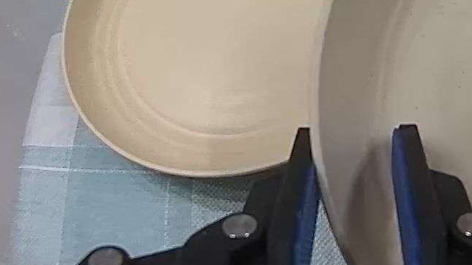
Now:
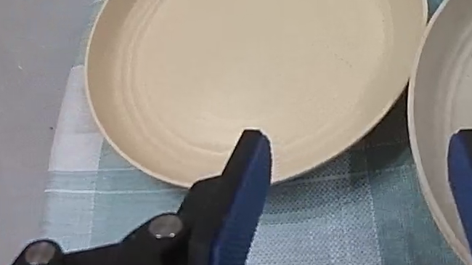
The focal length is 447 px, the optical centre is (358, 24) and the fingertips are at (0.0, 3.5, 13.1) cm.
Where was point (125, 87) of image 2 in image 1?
[103, 58]
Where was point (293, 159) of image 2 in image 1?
[273, 143]
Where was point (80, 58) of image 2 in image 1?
[60, 26]
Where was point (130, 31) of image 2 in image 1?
out of view
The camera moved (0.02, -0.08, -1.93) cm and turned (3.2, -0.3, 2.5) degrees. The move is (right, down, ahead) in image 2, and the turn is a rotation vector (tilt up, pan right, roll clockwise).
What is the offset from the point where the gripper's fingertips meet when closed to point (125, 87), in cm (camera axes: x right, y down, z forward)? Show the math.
In image 1: (103, 58)
Lens distortion: too large to triangulate
Depth ≈ 23.3 cm
Right of the camera ≈ -13.6 cm
Down from the camera ≈ 3.7 cm
Offset = (right, down, depth) - fingertips = (-13.6, 3.7, 23.3) - (0.0, 3.5, 13.1) = (-13.6, 0.2, 10.2) cm
Would the fingertips close on that exact spot? no
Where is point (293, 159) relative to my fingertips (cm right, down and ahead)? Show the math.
In image 1: (273, 143)
Lens distortion: too large to triangulate
Depth ≈ 20.0 cm
Right of the camera ≈ -3.1 cm
Down from the camera ≈ 6.3 cm
Offset = (right, down, depth) - fingertips = (-3.1, 6.3, 20.0) - (0.0, 3.5, 13.1) = (-3.1, 2.8, 6.9) cm
Would the fingertips close on that exact spot? no
